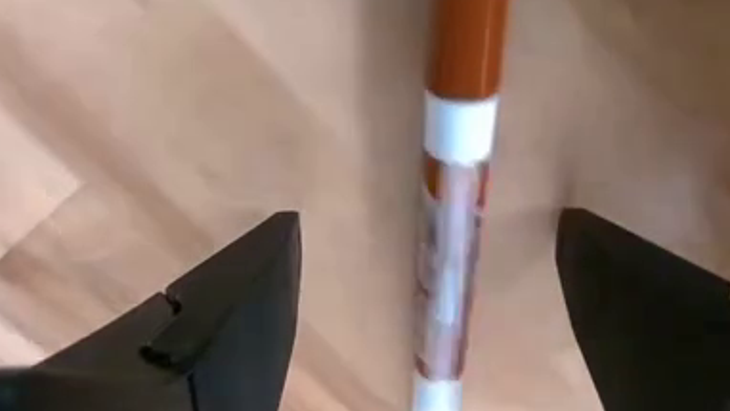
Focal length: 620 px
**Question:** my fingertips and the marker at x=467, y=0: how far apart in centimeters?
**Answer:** 4.2 cm

